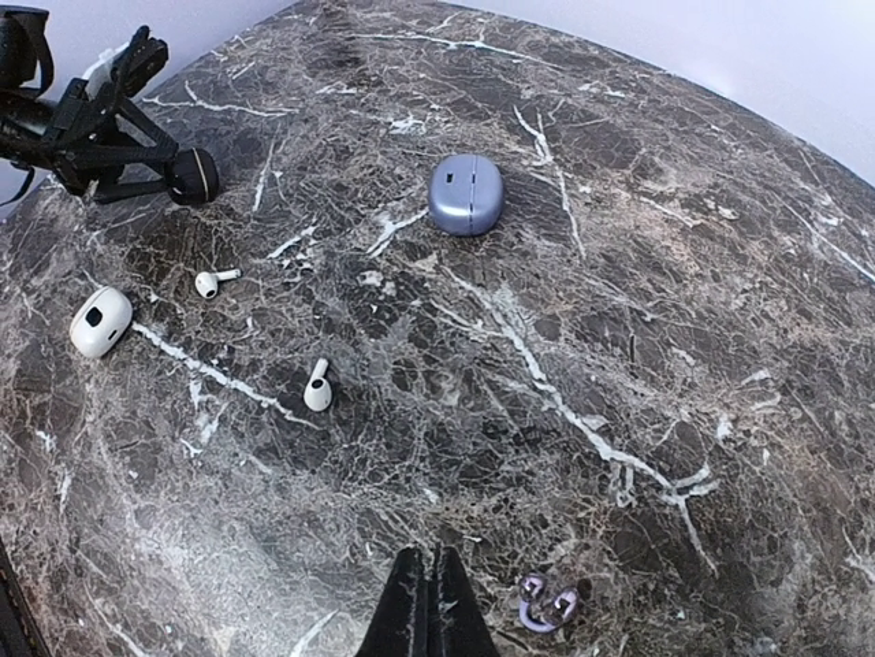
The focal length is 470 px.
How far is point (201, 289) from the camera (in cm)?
29.2
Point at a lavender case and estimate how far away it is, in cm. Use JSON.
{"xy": [466, 193], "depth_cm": 27.9}
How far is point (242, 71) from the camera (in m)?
0.472
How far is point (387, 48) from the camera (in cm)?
44.6
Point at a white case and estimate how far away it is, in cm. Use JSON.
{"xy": [100, 322], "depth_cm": 27.4}
